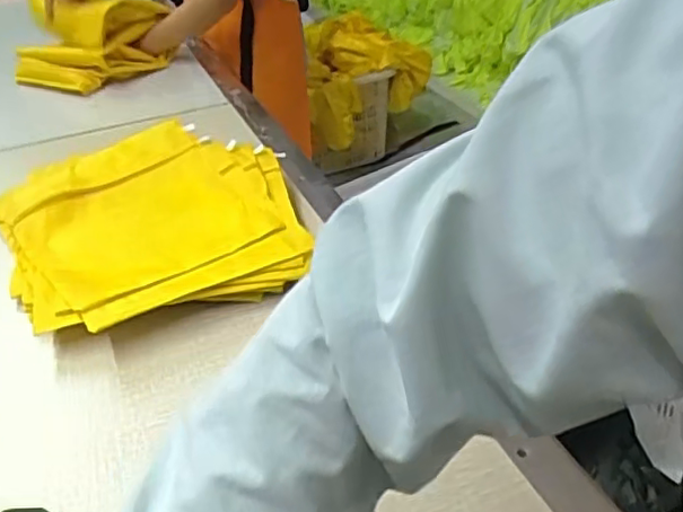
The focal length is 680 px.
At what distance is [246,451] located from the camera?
31.0cm

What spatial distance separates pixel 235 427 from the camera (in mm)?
313

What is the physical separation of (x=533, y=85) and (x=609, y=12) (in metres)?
0.034

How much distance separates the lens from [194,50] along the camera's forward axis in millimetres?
1510

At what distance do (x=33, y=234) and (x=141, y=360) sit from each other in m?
0.232

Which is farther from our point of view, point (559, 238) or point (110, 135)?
point (110, 135)

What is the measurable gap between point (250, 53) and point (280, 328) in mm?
1622

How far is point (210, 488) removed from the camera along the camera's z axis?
0.305 m

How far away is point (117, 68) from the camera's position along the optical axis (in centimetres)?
141.5

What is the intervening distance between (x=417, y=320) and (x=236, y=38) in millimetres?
1457

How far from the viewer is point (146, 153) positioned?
3.091 feet

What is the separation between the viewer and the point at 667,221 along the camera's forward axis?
0.645ft

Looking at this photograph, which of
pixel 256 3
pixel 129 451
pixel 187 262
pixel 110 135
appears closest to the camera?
pixel 129 451

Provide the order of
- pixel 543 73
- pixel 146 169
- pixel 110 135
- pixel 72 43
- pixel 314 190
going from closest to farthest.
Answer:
pixel 543 73, pixel 146 169, pixel 314 190, pixel 110 135, pixel 72 43

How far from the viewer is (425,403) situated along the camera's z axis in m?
0.289

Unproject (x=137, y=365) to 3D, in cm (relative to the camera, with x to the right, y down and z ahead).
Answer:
(-21.0, 11.3, 69.7)

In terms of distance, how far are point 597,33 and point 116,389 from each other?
0.579m

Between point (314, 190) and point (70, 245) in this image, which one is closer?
point (70, 245)

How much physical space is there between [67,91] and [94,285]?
0.855 metres

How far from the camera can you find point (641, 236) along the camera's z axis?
0.200m

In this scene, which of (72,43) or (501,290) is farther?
(72,43)

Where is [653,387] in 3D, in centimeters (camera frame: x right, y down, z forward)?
(11.3, 4.8, 24.9)

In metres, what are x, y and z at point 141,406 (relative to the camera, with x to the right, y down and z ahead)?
(-0.193, 0.145, 0.655)
